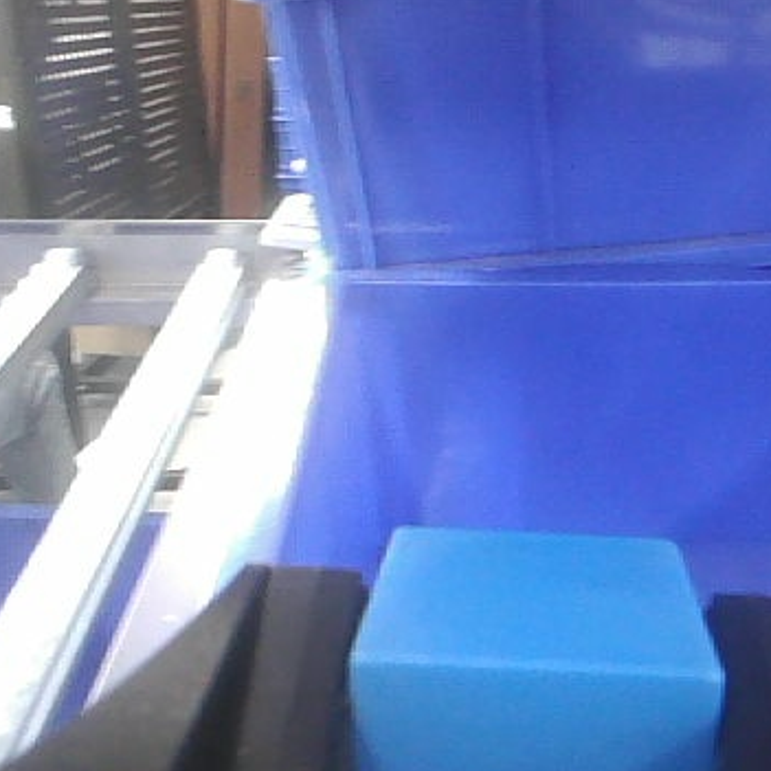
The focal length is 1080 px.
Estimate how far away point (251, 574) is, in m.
0.117
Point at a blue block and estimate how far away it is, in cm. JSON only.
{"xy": [539, 673], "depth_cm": 10.0}
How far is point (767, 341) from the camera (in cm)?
59.5
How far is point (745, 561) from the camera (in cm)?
63.5
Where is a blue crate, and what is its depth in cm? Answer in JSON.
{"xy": [548, 102], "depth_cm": 54.9}
